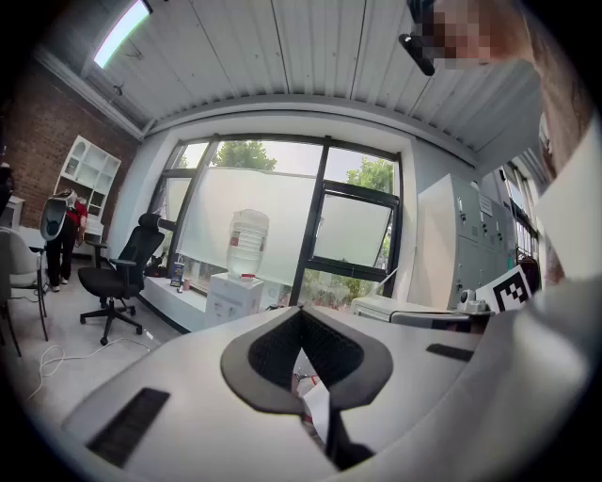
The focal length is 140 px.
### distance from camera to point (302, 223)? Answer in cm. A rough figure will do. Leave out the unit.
147

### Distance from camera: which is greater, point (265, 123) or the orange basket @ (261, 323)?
not in this picture

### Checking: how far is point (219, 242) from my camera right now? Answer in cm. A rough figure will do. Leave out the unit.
152

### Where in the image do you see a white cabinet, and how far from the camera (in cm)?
(233, 298), 80 cm

